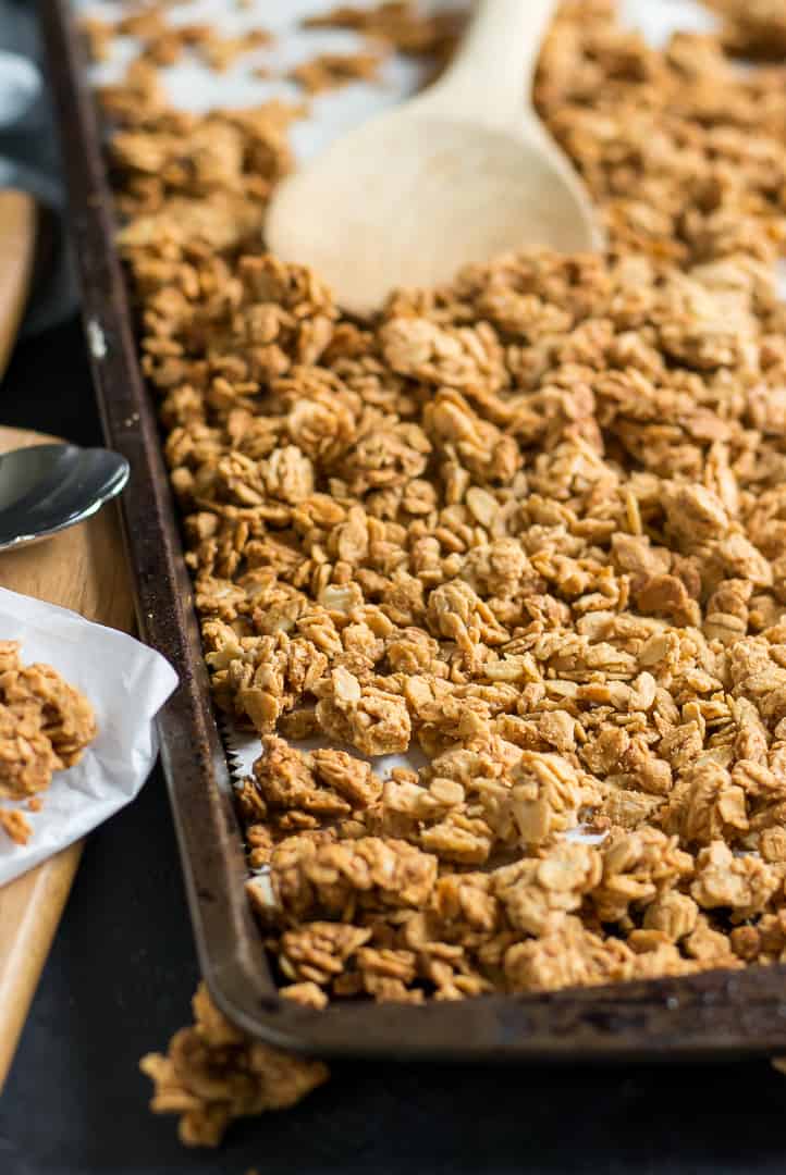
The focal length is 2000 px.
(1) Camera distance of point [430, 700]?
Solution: 18.9 in
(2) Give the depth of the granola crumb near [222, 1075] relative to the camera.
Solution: 16.8 in
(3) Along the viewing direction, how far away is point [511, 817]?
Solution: 17.8 in
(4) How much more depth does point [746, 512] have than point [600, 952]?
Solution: 3.9 in
